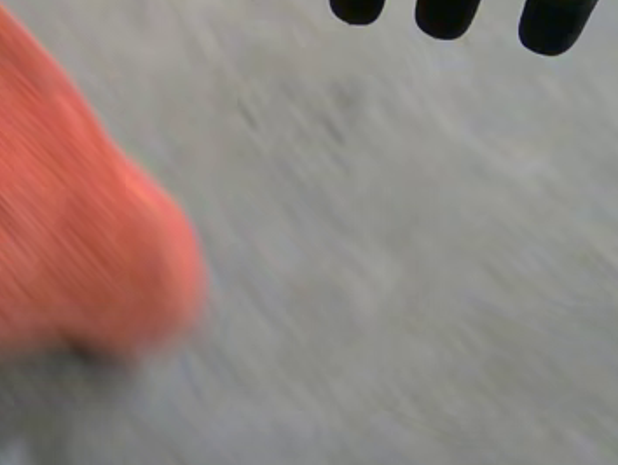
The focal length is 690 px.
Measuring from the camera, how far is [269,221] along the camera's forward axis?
1.993 feet

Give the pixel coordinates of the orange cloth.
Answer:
[46, 236]

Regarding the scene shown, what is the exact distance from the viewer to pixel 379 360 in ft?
2.105

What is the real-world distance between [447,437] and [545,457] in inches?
3.88

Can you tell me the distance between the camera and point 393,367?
25.38 inches

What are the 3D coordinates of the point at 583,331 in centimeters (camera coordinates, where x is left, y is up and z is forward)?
(-25.1, -9.2, 65.9)

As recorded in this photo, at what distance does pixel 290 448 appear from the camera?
0.647 meters

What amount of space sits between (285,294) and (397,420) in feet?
0.536

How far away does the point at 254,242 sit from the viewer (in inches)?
23.98

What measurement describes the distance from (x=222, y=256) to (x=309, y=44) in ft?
0.639

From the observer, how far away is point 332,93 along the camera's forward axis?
1.953ft

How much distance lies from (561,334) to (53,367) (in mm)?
468

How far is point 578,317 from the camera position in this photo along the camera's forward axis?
0.656 metres

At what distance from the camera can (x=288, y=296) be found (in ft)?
2.039

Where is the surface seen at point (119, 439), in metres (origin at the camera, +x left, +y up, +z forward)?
(0.179, -0.196, 0.626)
